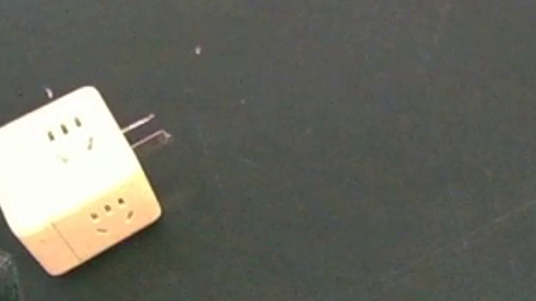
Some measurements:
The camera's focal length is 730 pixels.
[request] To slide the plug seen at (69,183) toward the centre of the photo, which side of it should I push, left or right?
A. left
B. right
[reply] A
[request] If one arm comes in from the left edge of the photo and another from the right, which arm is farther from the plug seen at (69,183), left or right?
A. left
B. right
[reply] B
